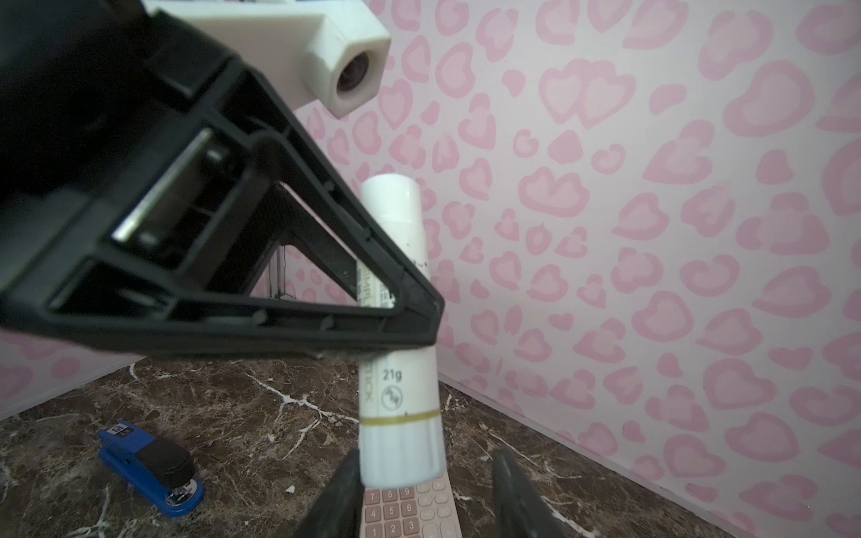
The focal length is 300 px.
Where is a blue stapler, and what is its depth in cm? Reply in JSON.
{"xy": [154, 464], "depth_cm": 33.1}
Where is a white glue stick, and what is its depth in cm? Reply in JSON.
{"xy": [402, 447], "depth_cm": 8.2}
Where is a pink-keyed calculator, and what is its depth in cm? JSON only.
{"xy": [414, 510], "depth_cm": 36.4}
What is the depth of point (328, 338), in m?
0.07
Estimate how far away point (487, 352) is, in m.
0.58
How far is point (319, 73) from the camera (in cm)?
11.6
